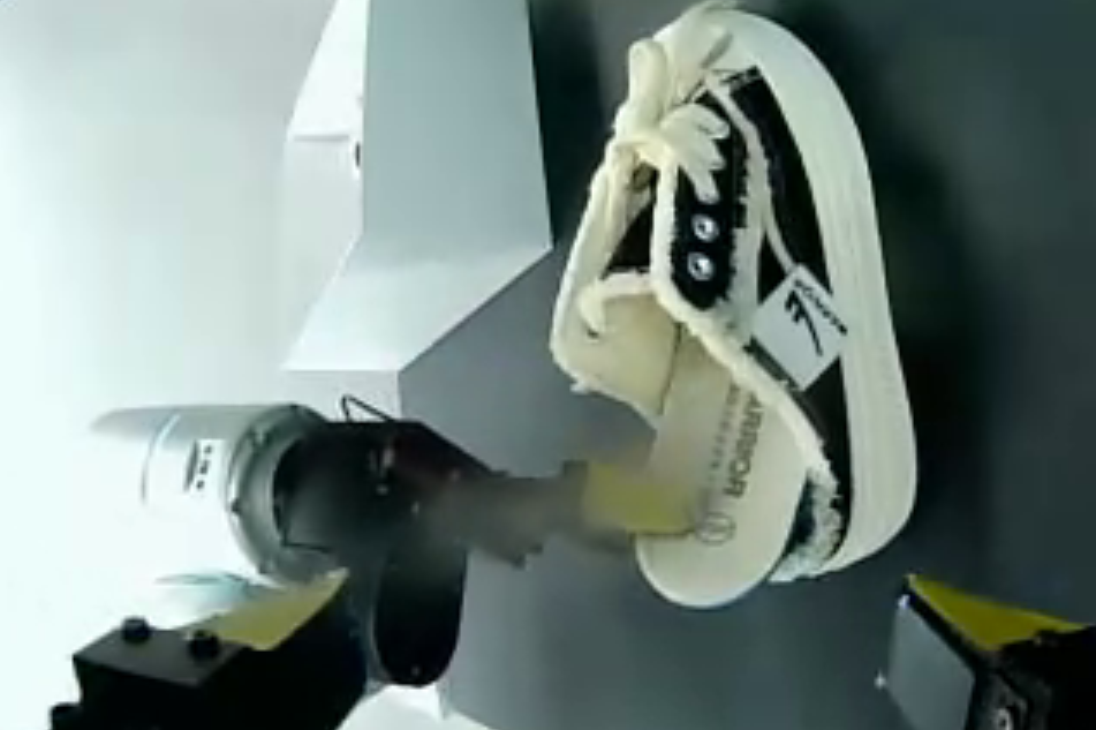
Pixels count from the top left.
- the shoe seen at 738,330 measured width: 0.138 meters
- depth reading for the shoe seen at 738,330: 0.242 meters
